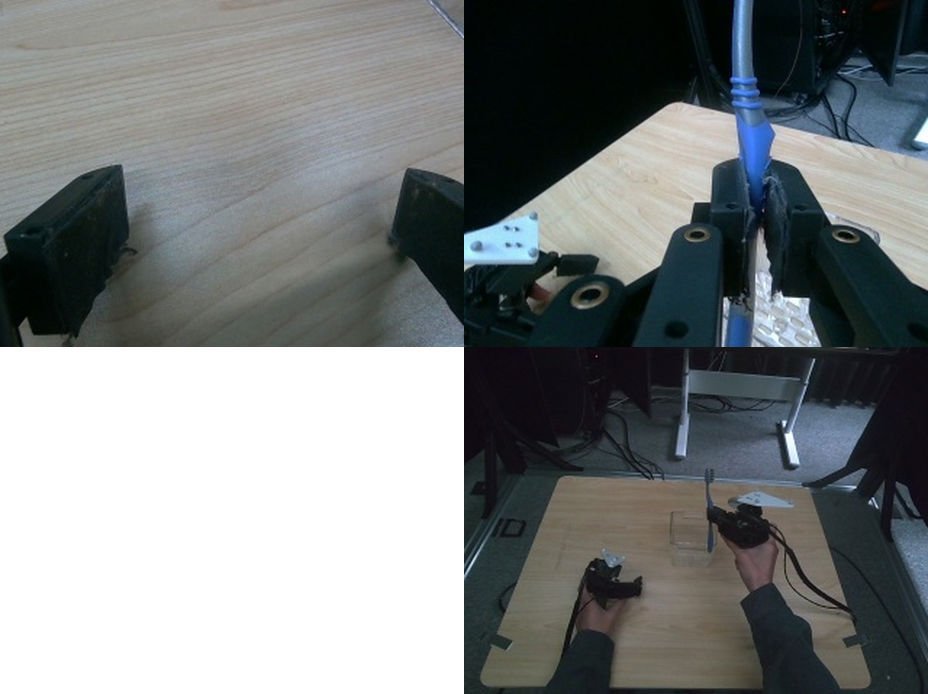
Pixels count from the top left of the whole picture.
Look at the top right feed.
<question>How far into the scene is the blue toothbrush at pixel (751, 138), counting from the camera (metres)?</question>
<answer>About 0.096m</answer>
<question>Is the spot at pixel (645, 46) or the spot at pixel (748, 164) the nearer one?</question>
<answer>The spot at pixel (748, 164)</answer>
<question>Depth reading at the spot at pixel (783, 304) (metres)?</question>
<answer>About 0.283m</answer>
<question>Answer this for the image: the spot at pixel (840, 91) closer to the camera than the spot at pixel (605, 188)?</question>
<answer>No</answer>
<question>Which one is farther, camera-wise: the spot at pixel (578, 93) or the spot at pixel (898, 110)?</question>
<answer>The spot at pixel (898, 110)</answer>
